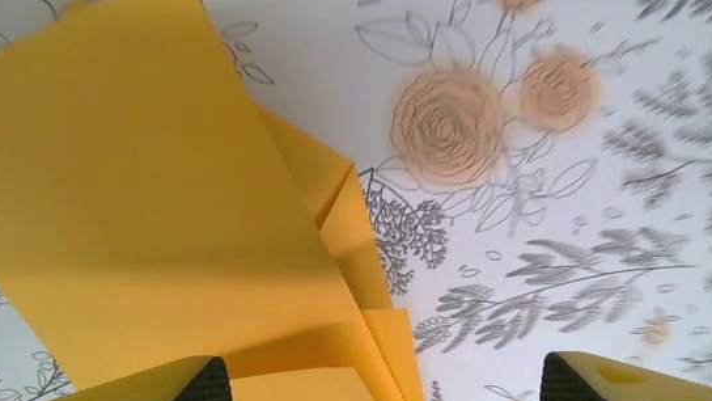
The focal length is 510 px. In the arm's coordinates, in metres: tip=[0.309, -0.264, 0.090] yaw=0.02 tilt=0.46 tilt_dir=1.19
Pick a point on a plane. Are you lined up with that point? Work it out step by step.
Plane: pixel (187, 269)
Where the gripper would land: (351, 309)
Offset right in the image ≈ -0.043 m
Offset up in the image ≈ 0.012 m
Image right, in the arm's axes = (cos(yaw), sin(yaw)) = (cos(0.02), sin(0.02)) = (1.000, 0.020)
Image up, in the arm's axes = (-sin(yaw), cos(yaw)) = (-0.020, 1.000)
Move = offset right · image right + offset up · image up = -0.043 · (1.000, 0.020) + 0.012 · (-0.020, 1.000) = (-0.043, 0.011) m
New position = tip + move = (0.309, -0.264) + (-0.043, 0.011) = (0.266, -0.253) m
Distance to move = √((-0.043)² + 0.011²) = 0.044 m
Lined up (within 0.02 m)? 0.044 ≥ 0.02, so no
